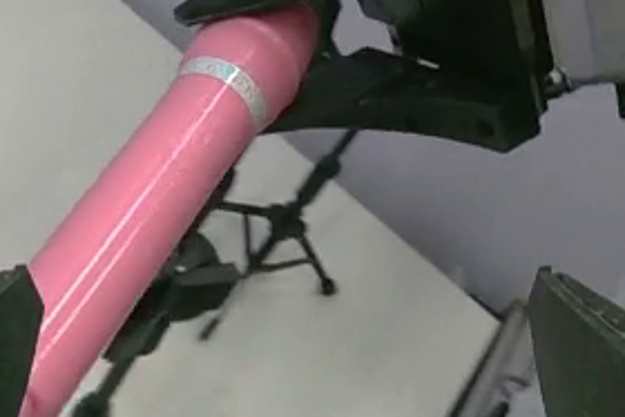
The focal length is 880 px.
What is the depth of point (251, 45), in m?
0.323
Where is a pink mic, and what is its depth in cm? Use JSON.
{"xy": [246, 65], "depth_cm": 31.9}
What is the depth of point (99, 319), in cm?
25.3
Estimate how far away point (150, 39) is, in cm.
101.6
